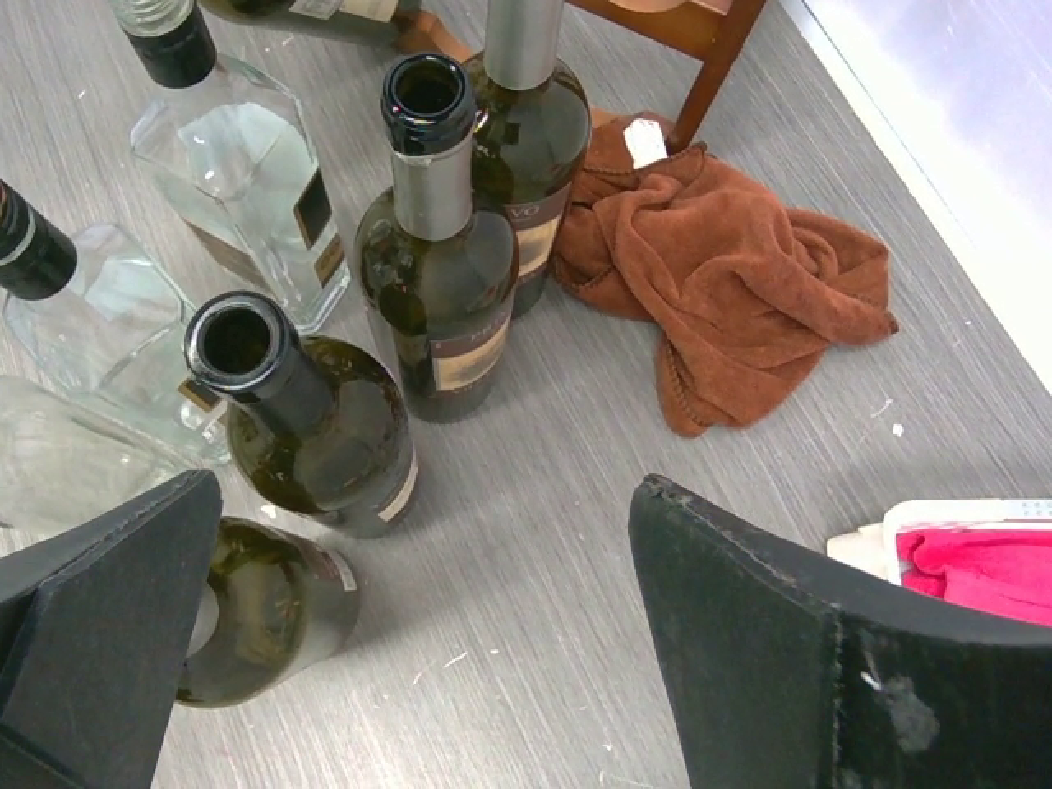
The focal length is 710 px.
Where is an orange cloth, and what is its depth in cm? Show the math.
Location: (684, 253)
Opposite edges: (658, 390), (767, 189)
Span in pixels = sqrt((767 - 658)^2 + (390 - 189)^2) = 229 px
Real span ≈ 14.6 cm
Depth = focal length * real span / span in pixels = 710 * 14.6 / 229 = 45.3 cm
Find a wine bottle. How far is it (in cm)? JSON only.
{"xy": [535, 110], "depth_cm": 30.3}
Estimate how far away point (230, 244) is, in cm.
37.2
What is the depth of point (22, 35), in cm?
57.3
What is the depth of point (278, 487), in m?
0.285
